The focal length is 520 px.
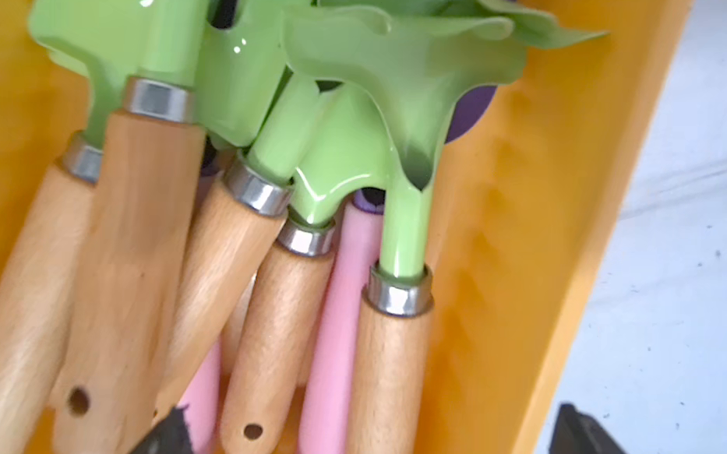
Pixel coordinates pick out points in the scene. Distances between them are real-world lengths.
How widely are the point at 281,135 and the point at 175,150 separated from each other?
0.03 meters

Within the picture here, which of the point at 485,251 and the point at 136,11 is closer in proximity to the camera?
the point at 136,11

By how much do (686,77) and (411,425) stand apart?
14.3cm

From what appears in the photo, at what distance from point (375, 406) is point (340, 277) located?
37mm

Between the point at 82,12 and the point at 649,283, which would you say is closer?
the point at 82,12

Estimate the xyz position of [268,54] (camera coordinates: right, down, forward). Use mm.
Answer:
(-26, -44, 137)

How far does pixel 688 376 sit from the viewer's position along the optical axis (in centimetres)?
22.2

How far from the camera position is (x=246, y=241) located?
14.6cm

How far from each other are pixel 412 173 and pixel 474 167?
46 mm

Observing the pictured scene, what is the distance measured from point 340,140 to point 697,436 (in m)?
0.20

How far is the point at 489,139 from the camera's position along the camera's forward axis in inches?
6.66

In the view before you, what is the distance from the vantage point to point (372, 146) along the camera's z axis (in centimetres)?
14.9

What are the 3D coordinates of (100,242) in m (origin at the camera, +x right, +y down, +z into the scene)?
(-0.062, 0.003, 0.127)

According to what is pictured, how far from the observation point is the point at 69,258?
142mm

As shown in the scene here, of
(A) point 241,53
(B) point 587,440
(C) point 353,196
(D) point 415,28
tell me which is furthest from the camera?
(C) point 353,196

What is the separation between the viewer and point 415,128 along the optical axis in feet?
0.42

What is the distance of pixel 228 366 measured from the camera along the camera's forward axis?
0.19 m

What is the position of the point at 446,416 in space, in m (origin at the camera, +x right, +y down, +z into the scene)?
(0.027, 0.056, 0.179)

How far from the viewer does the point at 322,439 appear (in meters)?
0.19

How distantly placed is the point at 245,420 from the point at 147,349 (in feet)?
0.21

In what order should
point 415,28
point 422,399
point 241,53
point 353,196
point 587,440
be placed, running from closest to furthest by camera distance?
point 587,440
point 415,28
point 241,53
point 353,196
point 422,399

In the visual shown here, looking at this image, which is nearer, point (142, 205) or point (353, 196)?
point (142, 205)

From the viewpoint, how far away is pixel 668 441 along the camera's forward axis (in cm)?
23.5
